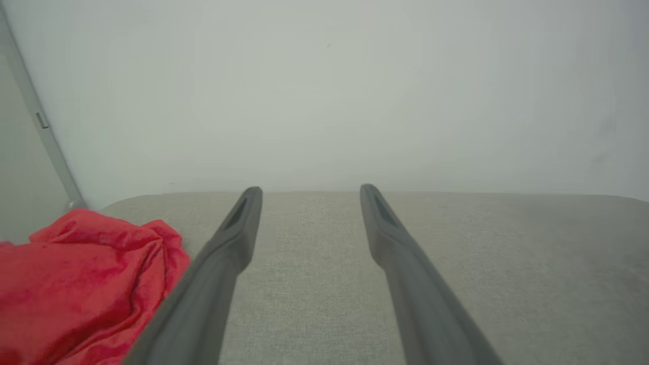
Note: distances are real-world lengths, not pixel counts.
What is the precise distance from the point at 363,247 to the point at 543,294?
0.194 metres

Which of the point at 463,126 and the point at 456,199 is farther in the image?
the point at 463,126

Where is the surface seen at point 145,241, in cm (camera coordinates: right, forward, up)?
(-19.2, 26.5, -7.3)

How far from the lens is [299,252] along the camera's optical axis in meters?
0.301

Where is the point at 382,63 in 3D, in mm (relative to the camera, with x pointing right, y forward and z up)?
(129, 524, 239)

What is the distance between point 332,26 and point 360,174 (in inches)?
13.32

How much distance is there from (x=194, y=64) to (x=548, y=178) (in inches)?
36.70

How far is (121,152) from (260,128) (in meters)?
0.352

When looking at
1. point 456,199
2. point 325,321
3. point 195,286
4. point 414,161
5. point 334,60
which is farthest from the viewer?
point 414,161

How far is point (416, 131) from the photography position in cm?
58.8

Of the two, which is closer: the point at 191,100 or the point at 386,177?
the point at 191,100

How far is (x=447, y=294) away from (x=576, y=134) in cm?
83.6

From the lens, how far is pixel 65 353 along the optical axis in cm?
17.3

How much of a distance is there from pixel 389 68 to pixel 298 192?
0.330 metres

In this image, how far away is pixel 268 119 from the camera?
56.8 centimetres

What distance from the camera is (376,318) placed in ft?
0.734

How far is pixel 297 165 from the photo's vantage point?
617mm

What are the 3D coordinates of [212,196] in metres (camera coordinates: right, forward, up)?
(-0.198, 0.447, -0.039)

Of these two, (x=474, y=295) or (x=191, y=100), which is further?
(x=191, y=100)

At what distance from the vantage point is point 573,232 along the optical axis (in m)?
0.344

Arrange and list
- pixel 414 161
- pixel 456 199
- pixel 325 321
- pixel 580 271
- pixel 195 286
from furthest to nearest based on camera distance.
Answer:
pixel 414 161
pixel 456 199
pixel 580 271
pixel 325 321
pixel 195 286

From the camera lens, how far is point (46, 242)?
9.01 inches

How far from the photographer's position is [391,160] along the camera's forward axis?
0.618m
